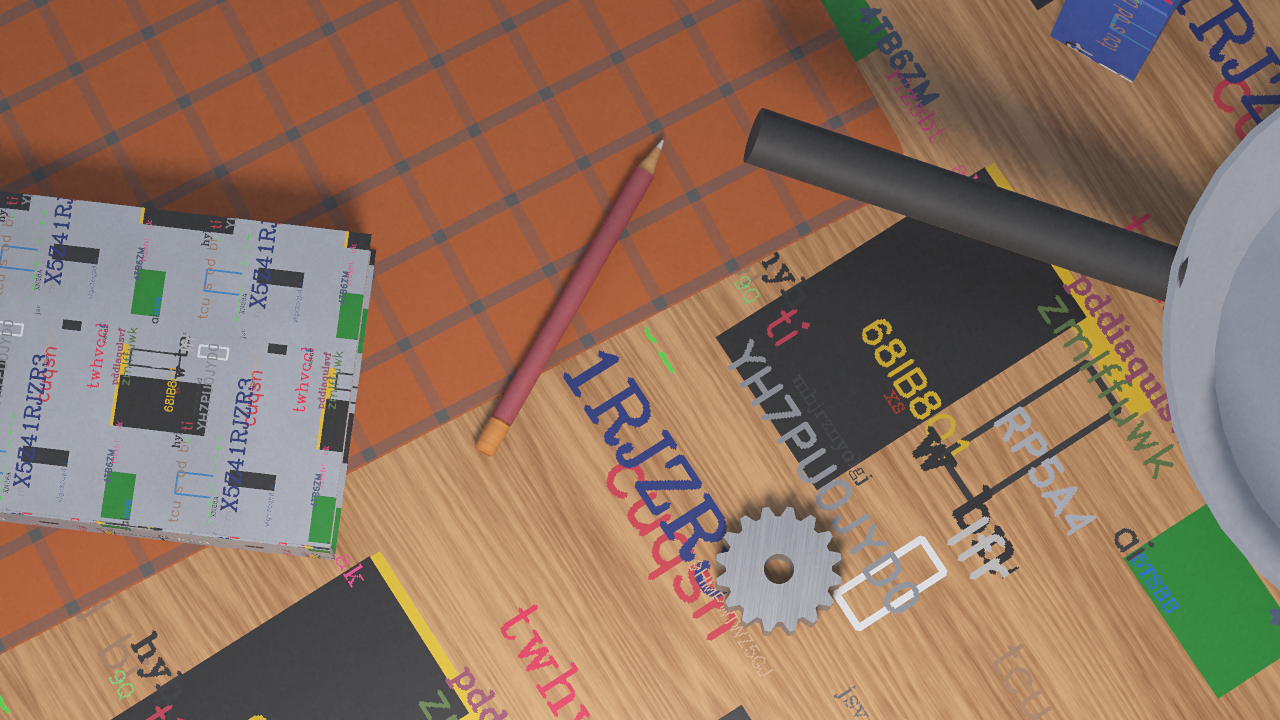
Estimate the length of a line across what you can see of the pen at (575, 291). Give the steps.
Actual size ≈ 14.2 cm
Edges: (482, 452), (663, 140)
Size in the image = √((663 − 482)² + (452 − 140)²) = 361 px
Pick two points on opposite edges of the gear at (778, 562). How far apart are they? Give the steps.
Actual size ≈ 4.2 cm
Edges: (778, 516), (778, 626)
Size in the image = 626 − 516 = 110 px
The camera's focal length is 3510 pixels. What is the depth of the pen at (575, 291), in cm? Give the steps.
Depth = focal length × actual size ÷ size in the image = 3510 × 14.2 ÷ 361 = 138.1 cm
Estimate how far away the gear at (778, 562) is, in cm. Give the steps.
Depth = focal length × actual size ÷ size in the image = 3510 × 4.2 ÷ 110 = 134.0 cm
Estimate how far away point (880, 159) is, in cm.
131.3
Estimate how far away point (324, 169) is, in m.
1.378
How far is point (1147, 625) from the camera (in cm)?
134.7
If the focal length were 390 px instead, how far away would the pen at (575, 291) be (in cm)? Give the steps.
Depth = focal length × actual size ÷ size in the image = 390 × 14.2 ÷ 361 = 15.3 cm
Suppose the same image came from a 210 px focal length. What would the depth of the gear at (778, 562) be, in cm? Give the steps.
Depth = focal length × actual size ÷ size in the image = 210 × 4.2 ÷ 110 = 8.0 cm
